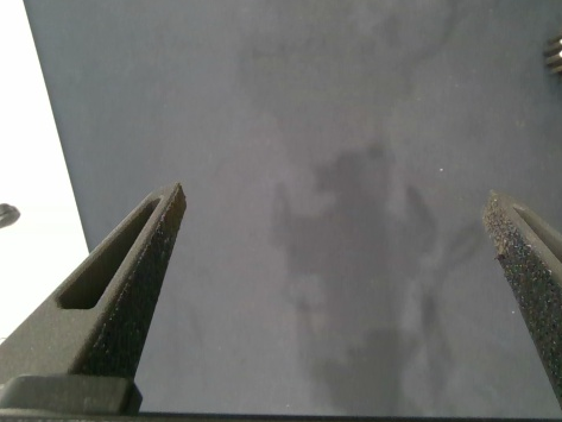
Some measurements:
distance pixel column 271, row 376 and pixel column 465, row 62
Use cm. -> 31.5
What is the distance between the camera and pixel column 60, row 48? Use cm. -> 34.2
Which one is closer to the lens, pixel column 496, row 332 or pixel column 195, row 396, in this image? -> pixel column 496, row 332
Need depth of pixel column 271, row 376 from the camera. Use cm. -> 36.0
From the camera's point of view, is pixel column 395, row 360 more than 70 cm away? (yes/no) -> No
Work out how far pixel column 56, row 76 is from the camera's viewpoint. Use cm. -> 34.7
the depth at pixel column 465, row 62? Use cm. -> 28.5
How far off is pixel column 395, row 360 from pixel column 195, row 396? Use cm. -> 19.5
